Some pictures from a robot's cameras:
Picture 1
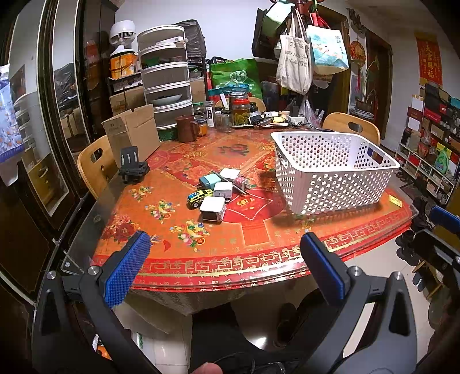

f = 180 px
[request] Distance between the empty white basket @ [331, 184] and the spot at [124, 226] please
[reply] Just about 47.2 cm.
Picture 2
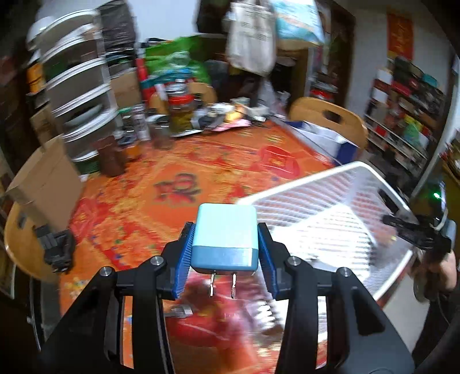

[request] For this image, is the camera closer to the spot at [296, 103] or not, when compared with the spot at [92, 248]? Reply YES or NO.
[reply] NO.
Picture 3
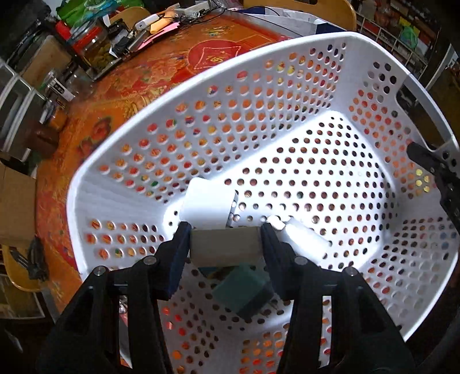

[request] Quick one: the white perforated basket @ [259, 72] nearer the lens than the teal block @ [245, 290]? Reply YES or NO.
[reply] YES.
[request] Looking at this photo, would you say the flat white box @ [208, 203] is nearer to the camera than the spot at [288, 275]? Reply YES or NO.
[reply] NO.
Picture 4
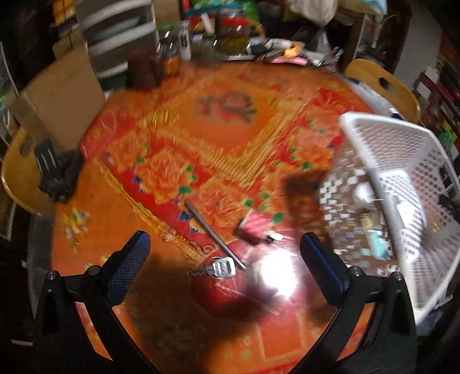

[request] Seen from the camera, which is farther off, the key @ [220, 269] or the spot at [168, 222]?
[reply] Looks like the spot at [168, 222].
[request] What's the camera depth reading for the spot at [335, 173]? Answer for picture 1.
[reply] I'd estimate 28.2 cm.
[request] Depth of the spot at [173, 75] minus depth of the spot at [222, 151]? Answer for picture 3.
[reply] The spot at [173, 75] is farther by 12.2 cm.
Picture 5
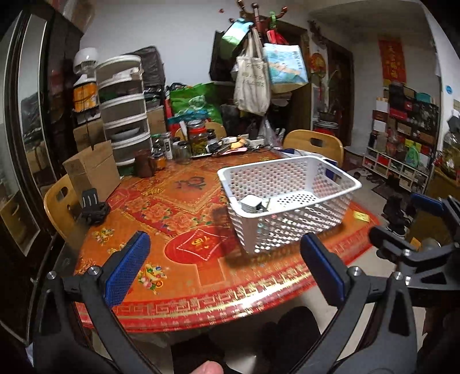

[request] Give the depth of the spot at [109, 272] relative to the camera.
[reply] Close to 6.6 cm.
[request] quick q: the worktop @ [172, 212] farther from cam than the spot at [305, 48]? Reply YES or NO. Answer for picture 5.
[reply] NO.
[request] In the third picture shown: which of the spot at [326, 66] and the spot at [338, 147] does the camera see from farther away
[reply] The spot at [338, 147] is farther.
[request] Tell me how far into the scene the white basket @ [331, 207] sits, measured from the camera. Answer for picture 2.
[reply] The depth is 36.1 cm.
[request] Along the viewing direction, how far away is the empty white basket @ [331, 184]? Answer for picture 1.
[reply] About 29.7 cm from the camera.
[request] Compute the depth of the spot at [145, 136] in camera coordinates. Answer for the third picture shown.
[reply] Its depth is about 11.0 cm.
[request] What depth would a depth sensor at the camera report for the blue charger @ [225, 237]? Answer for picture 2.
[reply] About 10.1 cm.
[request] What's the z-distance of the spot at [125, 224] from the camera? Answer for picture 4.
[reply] Close to 22.8 cm.
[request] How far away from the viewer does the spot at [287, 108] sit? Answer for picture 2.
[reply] Roughly 99.6 cm from the viewpoint.
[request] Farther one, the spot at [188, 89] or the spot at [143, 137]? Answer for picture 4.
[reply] I think the spot at [188, 89].
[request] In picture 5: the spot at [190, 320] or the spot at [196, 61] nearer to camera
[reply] The spot at [190, 320], by the look of it.
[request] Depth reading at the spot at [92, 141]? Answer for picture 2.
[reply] It's about 49.8 cm away.
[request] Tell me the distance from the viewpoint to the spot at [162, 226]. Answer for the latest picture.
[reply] Roughly 47.9 cm.
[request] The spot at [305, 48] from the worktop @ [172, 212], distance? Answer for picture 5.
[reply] They're about 267.9 cm apart.
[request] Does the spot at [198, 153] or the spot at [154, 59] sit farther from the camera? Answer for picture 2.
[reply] The spot at [154, 59] is further away.
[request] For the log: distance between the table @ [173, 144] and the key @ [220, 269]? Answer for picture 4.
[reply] Straight line: 22.2 cm.
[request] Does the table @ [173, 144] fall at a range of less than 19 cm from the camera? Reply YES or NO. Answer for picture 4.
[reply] NO.
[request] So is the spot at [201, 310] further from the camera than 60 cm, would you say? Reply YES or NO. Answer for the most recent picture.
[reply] NO.
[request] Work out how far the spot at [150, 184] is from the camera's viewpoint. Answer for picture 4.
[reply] 26.2 cm from the camera.
